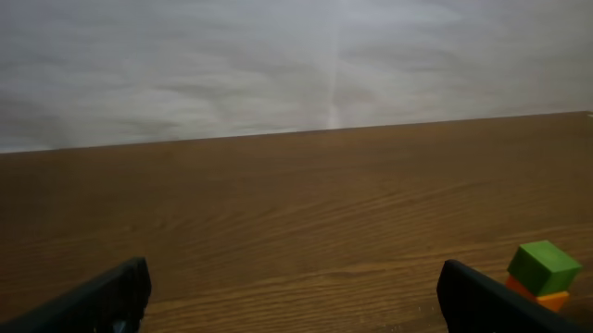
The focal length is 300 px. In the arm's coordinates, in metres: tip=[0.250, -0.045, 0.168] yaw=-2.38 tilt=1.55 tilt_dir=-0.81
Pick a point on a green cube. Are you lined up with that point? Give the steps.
Green cube: at (544, 268)
Where the gripper would land, going straight down: below the picture
Gap right in the picture ≈ 0.178 m
Gap up in the picture ≈ 0.097 m
Picture right, in the arm's axes = (cos(yaw), sin(yaw)) = (cos(-2.38), sin(-2.38)) = (-0.724, -0.690)
Picture up, in the arm's axes = (-sin(yaw), cos(yaw)) = (0.690, -0.724)
Move = gap right × picture right + gap up × picture up = 0.178 × (-0.724, -0.690) + 0.097 × (0.690, -0.724) = (-0.062, -0.193) m
Target = tip + move = (0.250, -0.045) + (-0.062, -0.193) = (0.188, -0.238) m
Distance to move = √((-0.062)² + (-0.193)²) = 0.203 m
Lined up (within 0.02 m)? 0.203 ≥ 0.02, so no
